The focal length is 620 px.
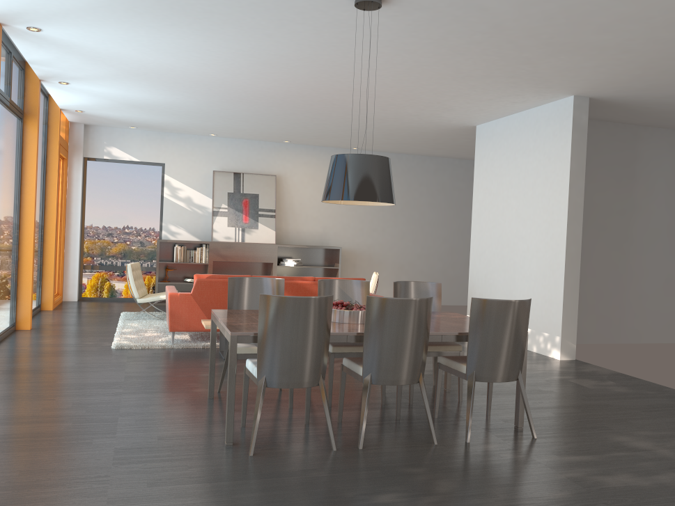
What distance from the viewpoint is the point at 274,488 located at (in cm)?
325

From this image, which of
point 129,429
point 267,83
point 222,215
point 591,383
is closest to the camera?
point 129,429

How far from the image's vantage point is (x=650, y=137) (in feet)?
29.3

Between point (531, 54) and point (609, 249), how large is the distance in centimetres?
404

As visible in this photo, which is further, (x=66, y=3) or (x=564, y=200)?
(x=564, y=200)

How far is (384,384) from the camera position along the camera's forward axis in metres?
4.04

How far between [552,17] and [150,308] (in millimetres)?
7881

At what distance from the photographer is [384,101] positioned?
8.06 meters

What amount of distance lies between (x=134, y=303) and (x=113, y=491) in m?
8.25

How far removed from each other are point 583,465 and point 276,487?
1.91m

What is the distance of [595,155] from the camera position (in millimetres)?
8665

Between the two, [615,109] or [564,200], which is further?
[615,109]

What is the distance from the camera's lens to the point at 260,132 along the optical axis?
10968 millimetres

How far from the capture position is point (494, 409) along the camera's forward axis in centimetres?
501

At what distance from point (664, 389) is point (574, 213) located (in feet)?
7.43

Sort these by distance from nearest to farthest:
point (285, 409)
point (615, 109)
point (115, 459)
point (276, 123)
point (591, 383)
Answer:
point (115, 459) < point (285, 409) < point (591, 383) < point (615, 109) < point (276, 123)

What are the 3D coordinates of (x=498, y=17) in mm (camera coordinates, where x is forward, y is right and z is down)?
(4905, 1280, -1879)

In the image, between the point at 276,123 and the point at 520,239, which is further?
the point at 276,123

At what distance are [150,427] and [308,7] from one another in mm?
3361

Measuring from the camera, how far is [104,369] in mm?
5774

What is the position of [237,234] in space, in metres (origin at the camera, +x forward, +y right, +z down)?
(11.54, -1.88, -0.34)

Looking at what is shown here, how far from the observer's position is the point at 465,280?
13391 millimetres

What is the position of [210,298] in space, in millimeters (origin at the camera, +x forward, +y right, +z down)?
(7014, -1448, 514)
